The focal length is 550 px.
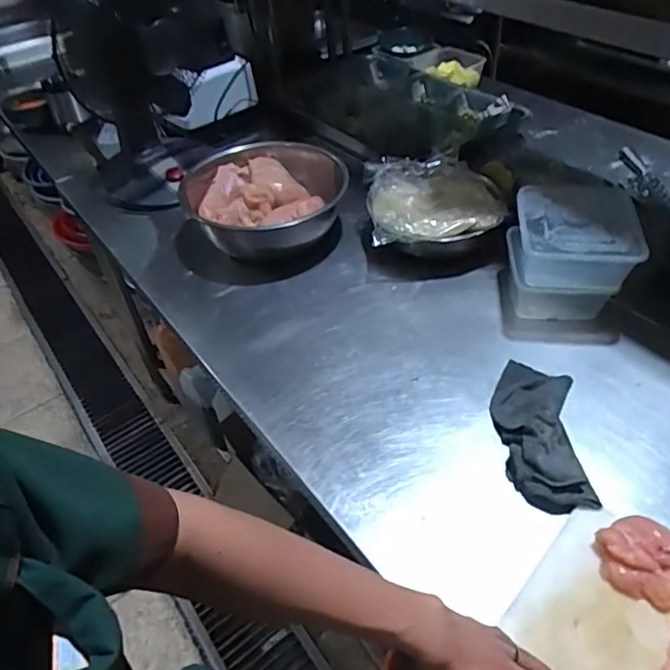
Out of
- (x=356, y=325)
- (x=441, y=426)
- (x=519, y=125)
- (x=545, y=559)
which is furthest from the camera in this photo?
(x=519, y=125)

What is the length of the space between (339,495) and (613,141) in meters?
1.179

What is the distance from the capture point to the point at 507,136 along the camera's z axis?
132.6 cm

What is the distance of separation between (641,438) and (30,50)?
1.997 m

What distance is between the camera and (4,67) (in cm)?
188.0

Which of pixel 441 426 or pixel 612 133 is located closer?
pixel 441 426

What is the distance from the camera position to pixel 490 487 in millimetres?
711

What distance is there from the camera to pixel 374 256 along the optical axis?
1052 millimetres

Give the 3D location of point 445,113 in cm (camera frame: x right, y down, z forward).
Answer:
(29.0, -57.9, 144.1)

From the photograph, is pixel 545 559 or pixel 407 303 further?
pixel 407 303

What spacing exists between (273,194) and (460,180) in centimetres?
37.4

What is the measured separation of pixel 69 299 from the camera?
2354 millimetres

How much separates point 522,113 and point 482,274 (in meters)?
0.569

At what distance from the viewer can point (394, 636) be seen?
43.1 cm

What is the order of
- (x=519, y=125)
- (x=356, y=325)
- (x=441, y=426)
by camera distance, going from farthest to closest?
(x=519, y=125)
(x=356, y=325)
(x=441, y=426)

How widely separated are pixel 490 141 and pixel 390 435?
0.851 metres

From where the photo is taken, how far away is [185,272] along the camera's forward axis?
1.070 metres

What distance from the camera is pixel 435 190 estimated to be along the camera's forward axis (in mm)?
1060

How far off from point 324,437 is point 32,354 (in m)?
2.005

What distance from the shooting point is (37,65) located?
174.5cm

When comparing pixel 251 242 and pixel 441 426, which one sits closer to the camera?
pixel 441 426

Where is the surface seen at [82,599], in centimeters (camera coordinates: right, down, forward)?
(-12.9, 13.5, 28.1)

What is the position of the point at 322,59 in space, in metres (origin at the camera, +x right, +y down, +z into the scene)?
(-0.040, -0.924, 1.847)
